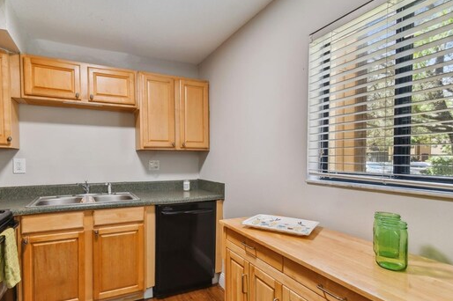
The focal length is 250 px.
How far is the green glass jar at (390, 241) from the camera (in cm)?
90.6
